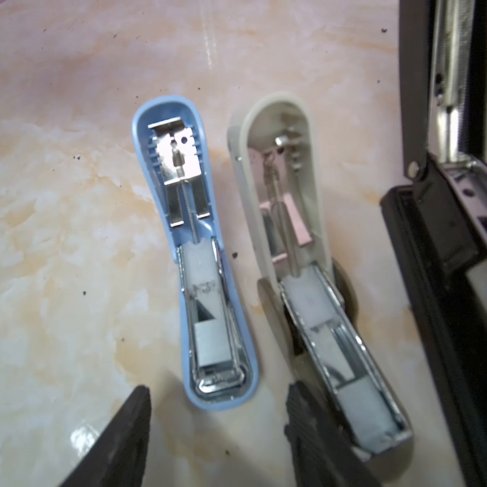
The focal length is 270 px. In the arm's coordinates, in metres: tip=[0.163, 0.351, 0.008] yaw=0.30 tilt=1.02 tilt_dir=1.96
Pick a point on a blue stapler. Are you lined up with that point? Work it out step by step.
Blue stapler: pixel (201, 253)
Going straight down, the gripper lands at: (214, 399)
Gap right in the image ~ -0.005 m
Gap up in the image ~ 0.050 m
Image right, in the arm's axes = (cos(yaw), sin(yaw)) = (cos(0.30), sin(0.30)) = (0.955, 0.296)
Image up, in the arm's axes = (-sin(yaw), cos(yaw)) = (-0.296, 0.955)
Move = gap right * image right + gap up * image up = -0.005 * (0.955, 0.296) + 0.050 * (-0.296, 0.955) = (-0.020, 0.046) m
New position = tip + move = (0.163, 0.351) + (-0.020, 0.046) = (0.143, 0.397) m
Distance to move = sqrt((-0.020)**2 + 0.046**2) = 0.050 m
Lined up (within 0.02 m)? 0.050 >= 0.02, so no
